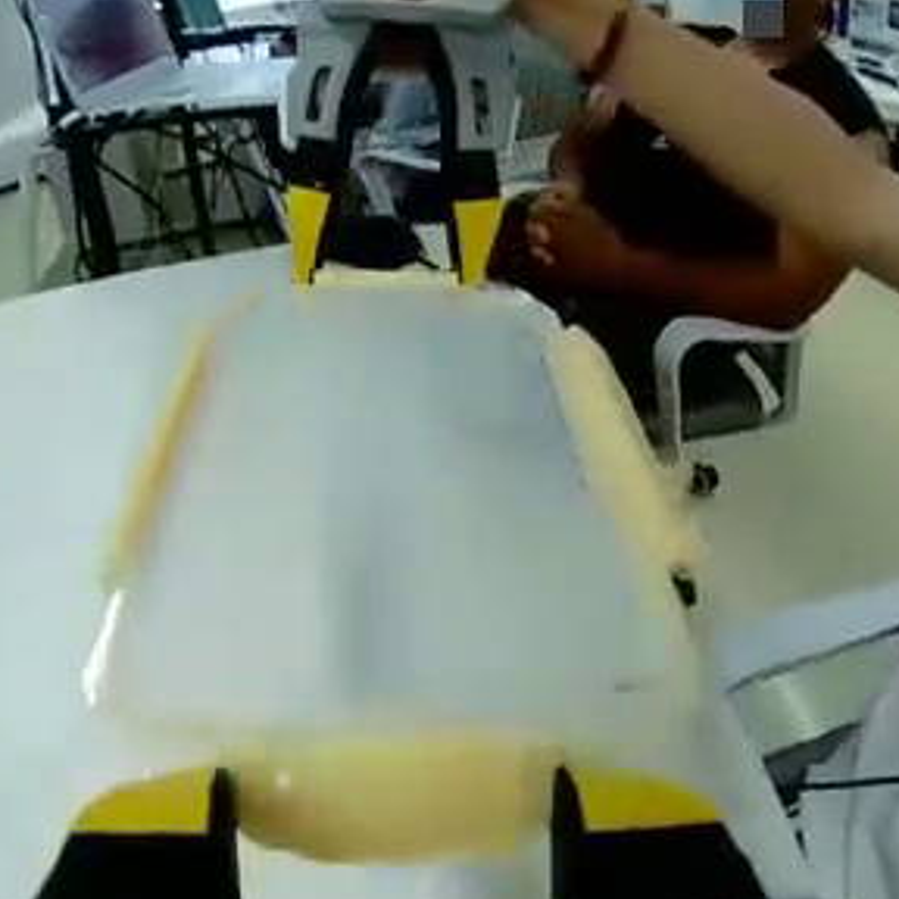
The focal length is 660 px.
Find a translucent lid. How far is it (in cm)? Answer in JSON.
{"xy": [376, 529], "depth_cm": 16.5}
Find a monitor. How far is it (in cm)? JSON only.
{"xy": [98, 23], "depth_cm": 57.4}
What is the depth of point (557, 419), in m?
0.200
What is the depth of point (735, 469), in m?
1.392
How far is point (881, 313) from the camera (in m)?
1.923
